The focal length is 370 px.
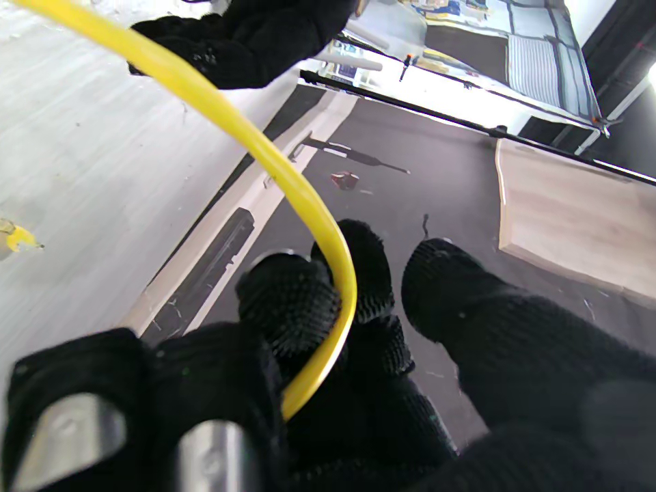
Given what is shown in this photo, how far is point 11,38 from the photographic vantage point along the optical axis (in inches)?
8.61

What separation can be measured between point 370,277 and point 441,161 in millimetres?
883

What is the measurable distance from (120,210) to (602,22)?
164.86 inches

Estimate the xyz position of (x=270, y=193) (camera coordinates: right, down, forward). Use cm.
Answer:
(-11.2, -10.1, 72.3)

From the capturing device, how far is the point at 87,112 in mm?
299

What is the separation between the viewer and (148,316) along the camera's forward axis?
519 millimetres

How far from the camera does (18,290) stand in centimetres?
29.4

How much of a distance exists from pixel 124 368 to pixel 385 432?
0.08m

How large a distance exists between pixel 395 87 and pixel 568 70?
872 millimetres

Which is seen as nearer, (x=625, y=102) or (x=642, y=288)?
(x=642, y=288)

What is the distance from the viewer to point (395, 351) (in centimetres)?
13.4

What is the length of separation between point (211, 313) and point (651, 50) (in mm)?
4297

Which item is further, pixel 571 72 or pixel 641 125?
pixel 641 125

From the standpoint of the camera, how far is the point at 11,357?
31.1 cm

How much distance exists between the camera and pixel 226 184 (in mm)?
709

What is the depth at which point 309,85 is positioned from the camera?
1.07 m

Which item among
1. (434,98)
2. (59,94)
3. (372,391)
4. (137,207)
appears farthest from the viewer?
(434,98)

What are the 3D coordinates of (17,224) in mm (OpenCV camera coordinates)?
(-227, -16, 270)

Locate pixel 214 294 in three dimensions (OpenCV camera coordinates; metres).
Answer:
(-0.173, 0.074, 0.566)

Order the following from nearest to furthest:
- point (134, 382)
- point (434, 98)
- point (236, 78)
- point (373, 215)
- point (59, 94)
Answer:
1. point (134, 382)
2. point (236, 78)
3. point (59, 94)
4. point (373, 215)
5. point (434, 98)

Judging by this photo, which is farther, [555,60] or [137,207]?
[555,60]

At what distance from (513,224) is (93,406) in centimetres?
87.1

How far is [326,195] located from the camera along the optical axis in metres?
0.76
